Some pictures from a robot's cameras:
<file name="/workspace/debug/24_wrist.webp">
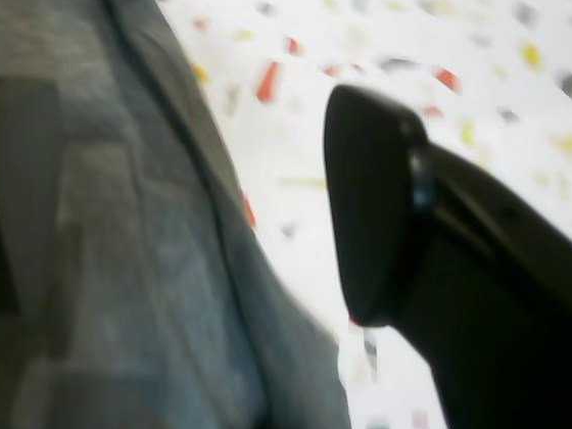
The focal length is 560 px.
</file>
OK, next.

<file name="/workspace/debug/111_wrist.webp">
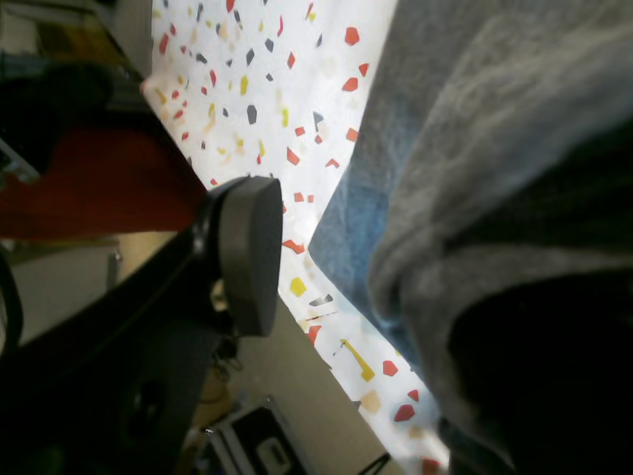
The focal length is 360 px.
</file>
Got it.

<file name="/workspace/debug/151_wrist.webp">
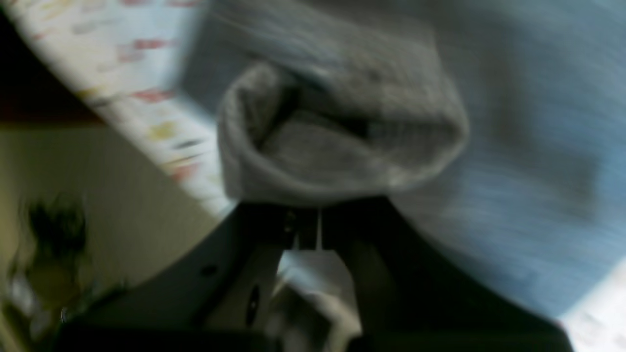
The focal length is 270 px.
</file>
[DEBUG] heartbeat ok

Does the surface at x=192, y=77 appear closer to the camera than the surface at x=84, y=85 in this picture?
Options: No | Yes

Yes

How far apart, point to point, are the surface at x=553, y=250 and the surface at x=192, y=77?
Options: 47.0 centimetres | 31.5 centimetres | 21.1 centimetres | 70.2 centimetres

21.1 centimetres

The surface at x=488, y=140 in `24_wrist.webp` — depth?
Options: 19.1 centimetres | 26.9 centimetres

26.9 centimetres

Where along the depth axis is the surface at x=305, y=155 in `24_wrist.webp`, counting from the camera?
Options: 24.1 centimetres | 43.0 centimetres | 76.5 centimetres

24.1 centimetres

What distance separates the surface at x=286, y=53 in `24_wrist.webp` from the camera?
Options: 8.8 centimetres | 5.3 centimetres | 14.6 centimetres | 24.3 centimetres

24.3 centimetres

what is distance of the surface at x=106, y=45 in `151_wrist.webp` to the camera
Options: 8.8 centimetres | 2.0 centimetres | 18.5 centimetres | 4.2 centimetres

18.5 centimetres

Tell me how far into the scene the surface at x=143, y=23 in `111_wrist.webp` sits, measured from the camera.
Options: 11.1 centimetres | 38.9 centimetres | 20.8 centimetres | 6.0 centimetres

38.9 centimetres

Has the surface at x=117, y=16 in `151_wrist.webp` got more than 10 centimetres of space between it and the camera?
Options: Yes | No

Yes

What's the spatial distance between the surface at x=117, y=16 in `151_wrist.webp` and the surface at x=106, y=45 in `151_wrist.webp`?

2.2 centimetres

